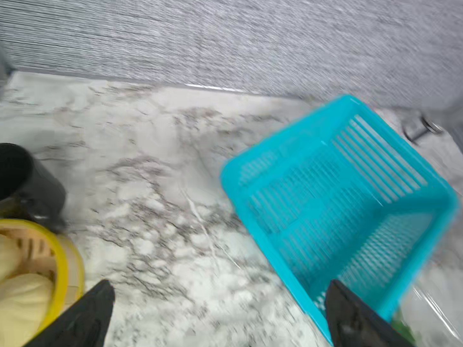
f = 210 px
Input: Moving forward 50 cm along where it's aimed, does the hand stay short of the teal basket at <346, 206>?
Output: nope
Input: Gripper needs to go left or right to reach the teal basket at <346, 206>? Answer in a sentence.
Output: Relative to the gripper, the teal basket at <346, 206> is on the right.
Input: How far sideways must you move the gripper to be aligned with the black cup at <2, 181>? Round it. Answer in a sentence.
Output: The lateral move that lines the hand up with the black cup at <2, 181> is 29 cm to the left.
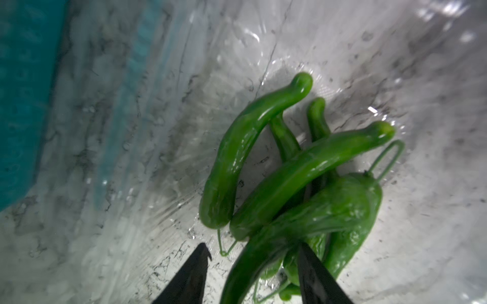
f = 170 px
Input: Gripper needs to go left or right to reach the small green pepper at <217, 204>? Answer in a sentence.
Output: Relative to the gripper, the small green pepper at <217, 204> is on the left.
